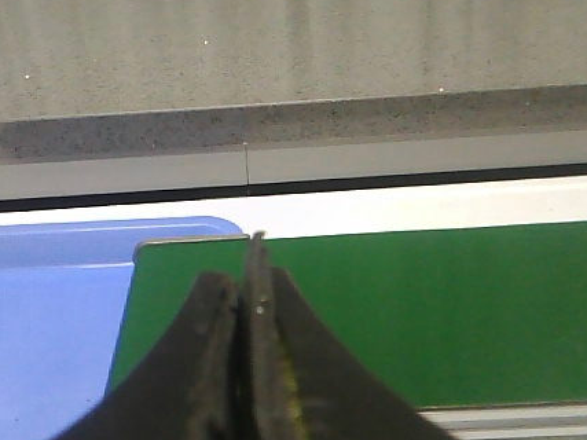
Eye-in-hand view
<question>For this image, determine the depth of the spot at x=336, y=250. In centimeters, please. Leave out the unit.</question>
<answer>45.2</answer>
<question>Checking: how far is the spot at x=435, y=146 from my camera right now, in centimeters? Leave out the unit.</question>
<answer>63.0</answer>
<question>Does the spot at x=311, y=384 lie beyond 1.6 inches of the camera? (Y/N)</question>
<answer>Y</answer>
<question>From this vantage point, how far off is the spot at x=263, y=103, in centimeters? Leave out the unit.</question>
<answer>59.2</answer>
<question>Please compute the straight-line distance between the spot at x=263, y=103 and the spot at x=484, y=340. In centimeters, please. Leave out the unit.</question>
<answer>30.0</answer>
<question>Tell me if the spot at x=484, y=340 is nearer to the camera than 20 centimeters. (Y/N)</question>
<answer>N</answer>
